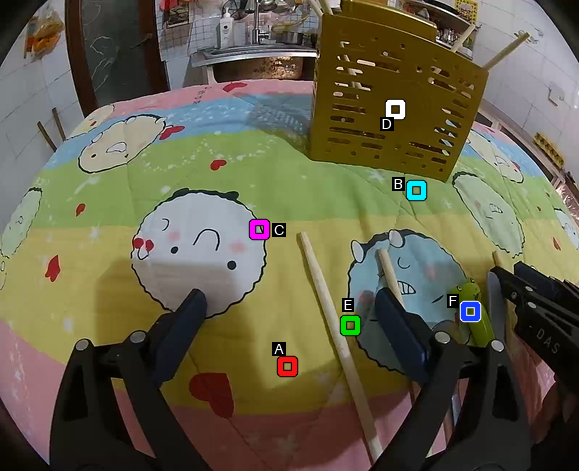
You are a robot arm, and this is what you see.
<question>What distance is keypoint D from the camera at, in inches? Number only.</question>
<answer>5.8</answer>
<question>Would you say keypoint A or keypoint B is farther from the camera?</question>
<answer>keypoint B</answer>
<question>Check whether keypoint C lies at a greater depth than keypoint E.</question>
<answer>Yes</answer>
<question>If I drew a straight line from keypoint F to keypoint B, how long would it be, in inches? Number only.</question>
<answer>4.5</answer>
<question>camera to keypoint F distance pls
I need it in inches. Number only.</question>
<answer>3.9</answer>
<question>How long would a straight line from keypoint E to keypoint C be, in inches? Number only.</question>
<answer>3.1</answer>
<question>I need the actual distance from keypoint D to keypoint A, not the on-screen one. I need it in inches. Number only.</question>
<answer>7.6</answer>
